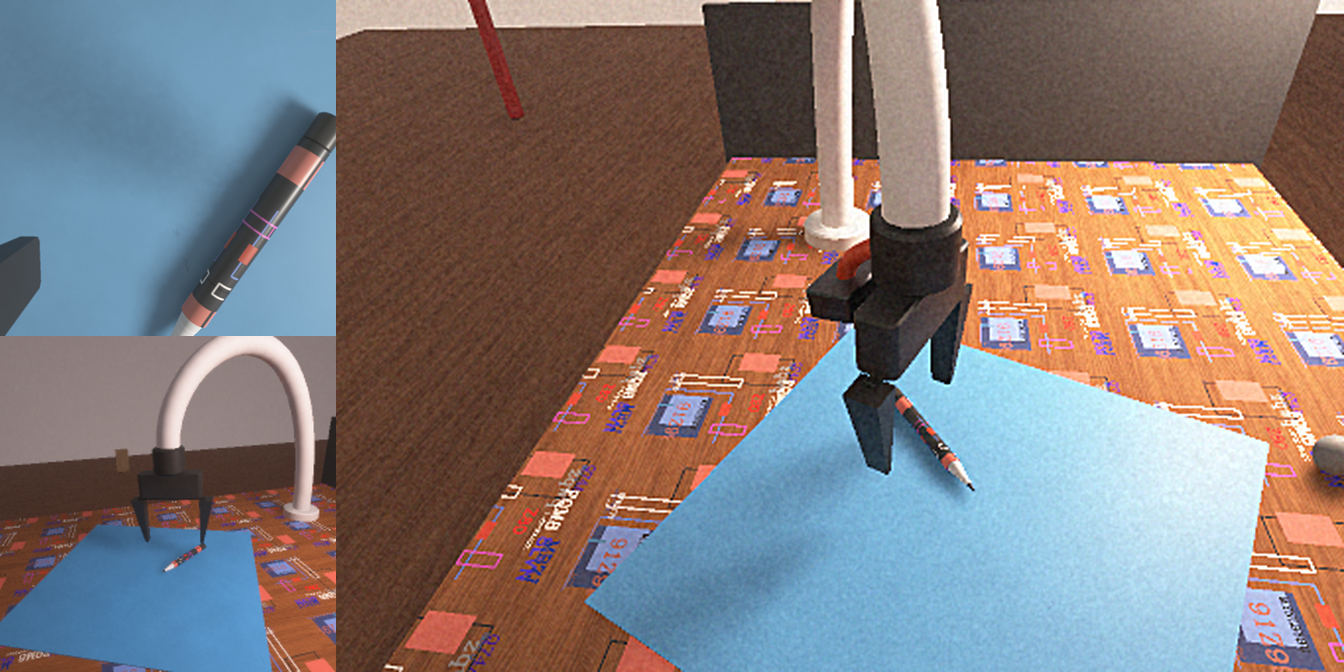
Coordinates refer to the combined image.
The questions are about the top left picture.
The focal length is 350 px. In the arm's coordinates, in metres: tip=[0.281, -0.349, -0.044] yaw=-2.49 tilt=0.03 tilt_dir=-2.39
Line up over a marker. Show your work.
Marker: at (260, 223)
Where the gripper would land: (192, 227)
Offset right in the image ≈ 0.028 m
Offset up in the image ≈ 0.007 m
Image right, in the arm's axes = (cos(yaw), sin(yaw)) = (cos(-2.49), sin(-2.49)) = (-0.795, -0.606)
Image up, in the arm's axes = (-sin(yaw), cos(yaw)) = (0.606, -0.795)
Move = offset right × image right + offset up × image up = 0.028 × (-0.795, -0.606) + 0.007 × (0.606, -0.795) = (-0.018, -0.023) m
New position = tip + move = (0.281, -0.349) + (-0.018, -0.023) = (0.263, -0.372) m
Length of the move = √((-0.018)² + (-0.023)²) = 0.029 m
Lined up before the move (within 0.02 m)? 0.029 ≥ 0.02, so no
